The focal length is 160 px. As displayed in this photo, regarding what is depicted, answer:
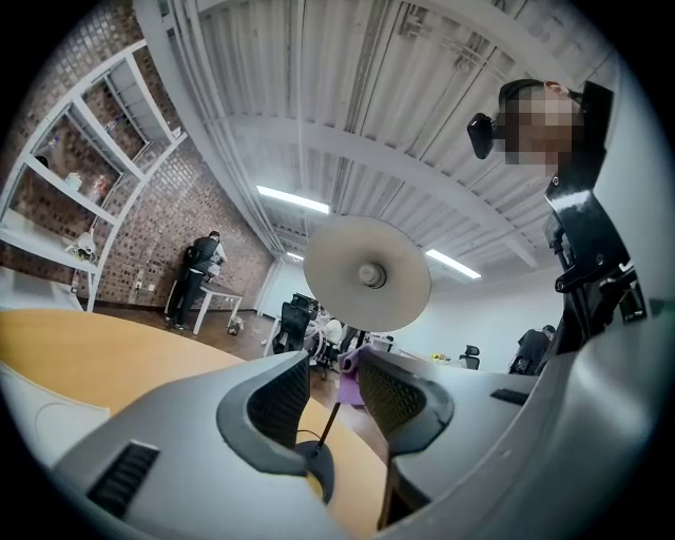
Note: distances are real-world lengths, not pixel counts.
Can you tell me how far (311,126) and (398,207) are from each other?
1723mm

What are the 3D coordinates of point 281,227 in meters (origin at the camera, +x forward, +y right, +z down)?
(4.243, -1.516, -1.146)

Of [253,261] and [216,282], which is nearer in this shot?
[216,282]

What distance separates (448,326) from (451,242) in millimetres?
2146

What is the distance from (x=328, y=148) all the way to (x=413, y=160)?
38.89 inches

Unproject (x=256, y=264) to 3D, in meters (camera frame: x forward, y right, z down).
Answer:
(4.423, -2.319, -0.121)

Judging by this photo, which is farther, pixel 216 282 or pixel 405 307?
pixel 216 282

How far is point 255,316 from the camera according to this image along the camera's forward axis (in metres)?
4.22

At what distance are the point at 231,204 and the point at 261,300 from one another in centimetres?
325.6

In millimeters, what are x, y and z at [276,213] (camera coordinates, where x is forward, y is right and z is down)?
(3628, -1421, -1330)

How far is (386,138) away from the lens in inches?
57.14

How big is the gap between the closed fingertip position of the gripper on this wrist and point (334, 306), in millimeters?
96

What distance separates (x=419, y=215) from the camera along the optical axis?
2406 millimetres

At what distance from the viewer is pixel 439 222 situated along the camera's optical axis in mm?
2347

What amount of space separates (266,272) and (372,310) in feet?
18.68

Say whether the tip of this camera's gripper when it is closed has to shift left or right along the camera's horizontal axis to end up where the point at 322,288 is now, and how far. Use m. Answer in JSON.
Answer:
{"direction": "left", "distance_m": 0.025}

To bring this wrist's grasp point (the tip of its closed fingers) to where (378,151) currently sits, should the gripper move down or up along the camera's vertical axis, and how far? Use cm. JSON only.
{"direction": "up", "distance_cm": 136.6}

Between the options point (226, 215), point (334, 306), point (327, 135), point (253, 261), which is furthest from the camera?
point (253, 261)

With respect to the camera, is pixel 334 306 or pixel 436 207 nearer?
pixel 334 306

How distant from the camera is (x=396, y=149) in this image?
60.16 inches

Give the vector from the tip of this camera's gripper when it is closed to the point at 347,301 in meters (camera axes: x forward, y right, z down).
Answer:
(0.094, 0.008, -0.011)

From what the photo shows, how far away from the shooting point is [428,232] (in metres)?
2.69

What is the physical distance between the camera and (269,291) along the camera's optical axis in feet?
15.61

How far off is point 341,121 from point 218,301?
3.94m

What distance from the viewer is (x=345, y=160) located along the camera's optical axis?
189.2cm

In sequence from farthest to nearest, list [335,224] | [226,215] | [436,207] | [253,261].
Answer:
[253,261], [226,215], [436,207], [335,224]

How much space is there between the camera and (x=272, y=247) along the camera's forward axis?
4758 millimetres
